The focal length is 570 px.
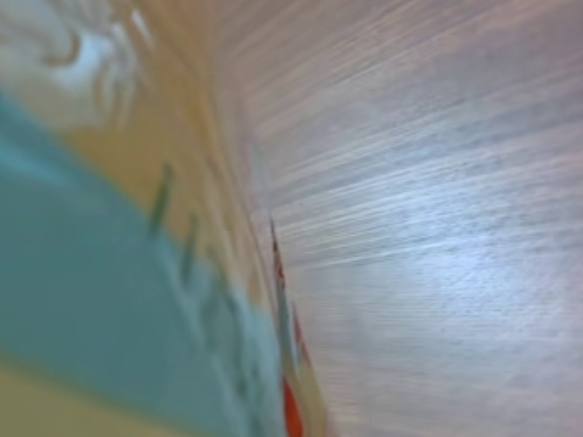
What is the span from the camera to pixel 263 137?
16.37 inches

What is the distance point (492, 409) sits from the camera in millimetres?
275

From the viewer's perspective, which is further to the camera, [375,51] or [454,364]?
[375,51]

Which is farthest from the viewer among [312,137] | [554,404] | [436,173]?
[312,137]

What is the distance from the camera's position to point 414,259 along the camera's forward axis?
0.314 meters

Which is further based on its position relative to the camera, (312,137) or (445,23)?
(312,137)

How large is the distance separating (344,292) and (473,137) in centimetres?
11.5

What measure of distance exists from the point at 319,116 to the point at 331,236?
7.9cm

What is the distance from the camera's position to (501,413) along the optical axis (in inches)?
10.72

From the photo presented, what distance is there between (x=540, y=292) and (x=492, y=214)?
4.2 cm

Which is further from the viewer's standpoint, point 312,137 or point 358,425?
point 312,137

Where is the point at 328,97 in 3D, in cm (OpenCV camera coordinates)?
(2.2, -7.7, 36.9)

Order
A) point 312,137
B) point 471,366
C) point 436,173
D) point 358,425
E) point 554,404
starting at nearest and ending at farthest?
point 554,404 < point 471,366 < point 436,173 < point 358,425 < point 312,137

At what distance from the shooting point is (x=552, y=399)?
256 mm

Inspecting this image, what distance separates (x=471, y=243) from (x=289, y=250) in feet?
0.431

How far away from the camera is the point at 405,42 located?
1.076 feet

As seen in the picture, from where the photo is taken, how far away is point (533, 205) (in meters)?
0.269

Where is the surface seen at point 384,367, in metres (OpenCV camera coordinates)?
(0.050, 0.083, 0.322)

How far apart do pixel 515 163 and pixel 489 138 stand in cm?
1.8

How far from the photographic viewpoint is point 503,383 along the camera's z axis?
0.273m

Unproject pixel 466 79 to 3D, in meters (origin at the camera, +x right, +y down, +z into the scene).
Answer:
(0.085, -0.069, 0.298)

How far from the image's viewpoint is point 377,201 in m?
0.334

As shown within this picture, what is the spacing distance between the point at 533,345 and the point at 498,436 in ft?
0.153
